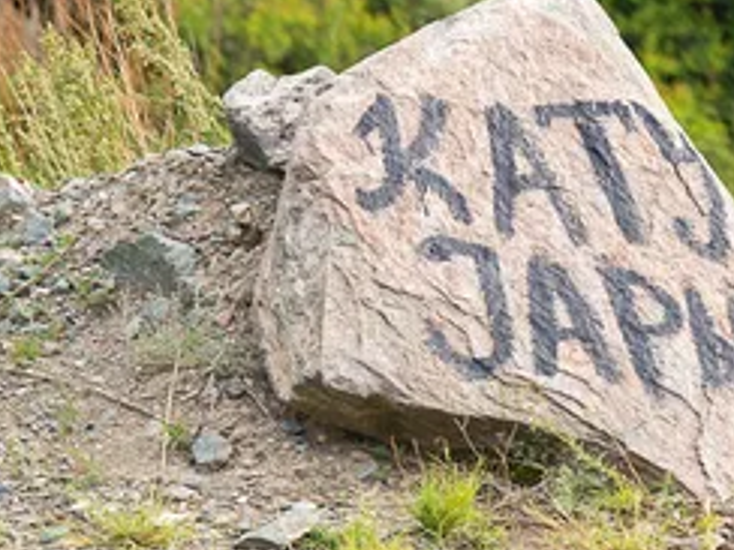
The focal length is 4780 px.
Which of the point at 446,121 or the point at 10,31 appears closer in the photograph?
the point at 446,121

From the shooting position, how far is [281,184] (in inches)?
405

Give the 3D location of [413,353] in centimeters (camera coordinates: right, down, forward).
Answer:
(9, 15, 914)

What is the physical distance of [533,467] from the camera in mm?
9268

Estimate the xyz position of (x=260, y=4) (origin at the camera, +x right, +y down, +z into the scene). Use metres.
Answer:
(-0.43, -1.08, 19.12)

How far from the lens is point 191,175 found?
10616mm

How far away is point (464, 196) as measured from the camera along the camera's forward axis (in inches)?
381

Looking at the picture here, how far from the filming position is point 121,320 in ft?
32.8

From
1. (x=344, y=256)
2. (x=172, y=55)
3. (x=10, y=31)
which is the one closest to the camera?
(x=344, y=256)

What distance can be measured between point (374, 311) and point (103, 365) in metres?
0.81

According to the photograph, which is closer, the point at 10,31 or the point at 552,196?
the point at 552,196

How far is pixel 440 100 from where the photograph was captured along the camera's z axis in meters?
9.89

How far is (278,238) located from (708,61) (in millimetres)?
12970

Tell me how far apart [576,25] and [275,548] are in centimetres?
202

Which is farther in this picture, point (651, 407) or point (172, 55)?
point (172, 55)

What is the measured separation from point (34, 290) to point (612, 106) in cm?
129

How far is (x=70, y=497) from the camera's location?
29.4ft

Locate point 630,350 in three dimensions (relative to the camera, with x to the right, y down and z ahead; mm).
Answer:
(523, 150, 9508)

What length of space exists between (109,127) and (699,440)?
3.45m

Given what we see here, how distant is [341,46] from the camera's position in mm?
19343

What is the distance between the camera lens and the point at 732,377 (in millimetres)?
9628

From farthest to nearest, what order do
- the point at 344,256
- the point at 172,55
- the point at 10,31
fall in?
the point at 10,31 → the point at 172,55 → the point at 344,256

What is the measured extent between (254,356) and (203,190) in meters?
0.89
